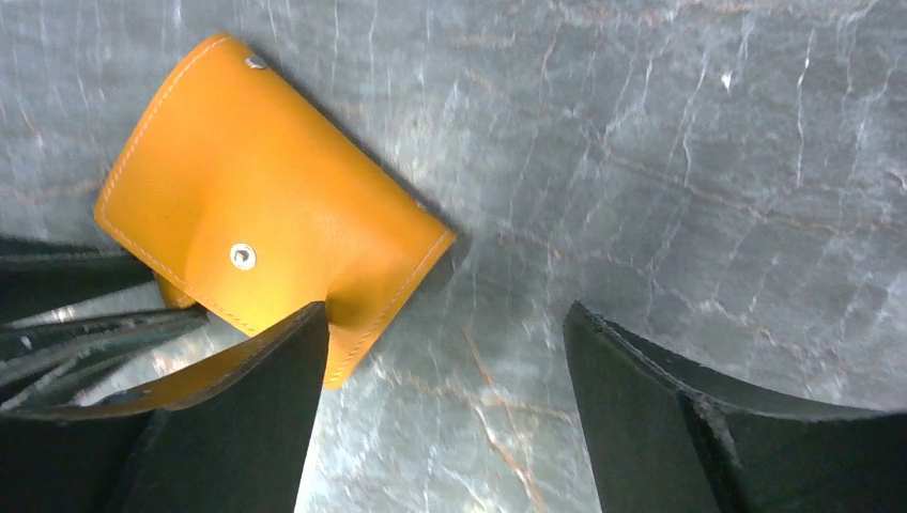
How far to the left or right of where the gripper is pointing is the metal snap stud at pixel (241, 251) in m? 0.067 meters left
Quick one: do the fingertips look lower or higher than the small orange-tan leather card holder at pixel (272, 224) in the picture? lower
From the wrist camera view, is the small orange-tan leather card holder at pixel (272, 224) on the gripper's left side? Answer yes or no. yes
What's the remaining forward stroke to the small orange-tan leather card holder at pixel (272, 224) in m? 0.020 meters
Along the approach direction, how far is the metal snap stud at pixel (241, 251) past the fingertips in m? 0.015 meters
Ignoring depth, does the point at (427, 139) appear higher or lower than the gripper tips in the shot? higher
